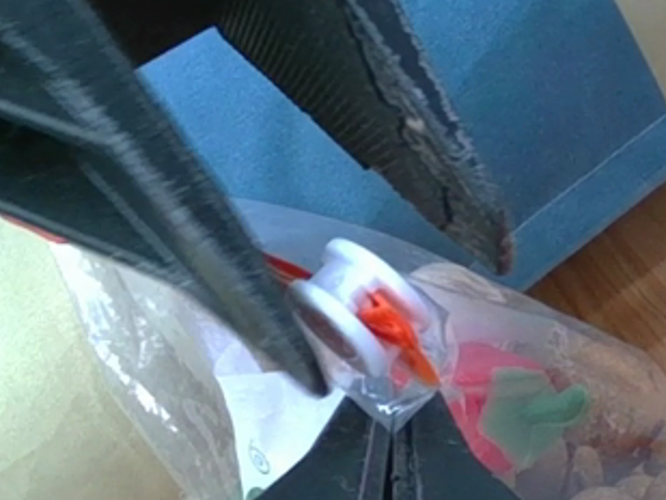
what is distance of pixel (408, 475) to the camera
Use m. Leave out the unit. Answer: 0.105
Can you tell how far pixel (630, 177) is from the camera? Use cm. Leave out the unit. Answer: 33.7
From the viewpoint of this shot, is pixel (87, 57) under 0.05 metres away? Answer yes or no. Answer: No
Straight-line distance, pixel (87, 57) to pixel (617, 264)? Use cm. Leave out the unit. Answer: 32.4
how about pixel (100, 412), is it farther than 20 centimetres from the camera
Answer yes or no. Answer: Yes
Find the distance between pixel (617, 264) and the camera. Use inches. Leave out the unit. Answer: 15.4
